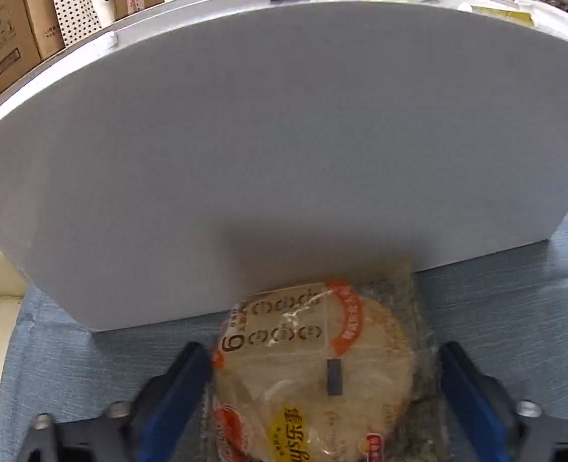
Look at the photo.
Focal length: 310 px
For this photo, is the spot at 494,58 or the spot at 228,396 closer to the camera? spot at 494,58
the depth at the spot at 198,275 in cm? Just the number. 11.6
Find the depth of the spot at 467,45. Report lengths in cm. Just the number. 6.0
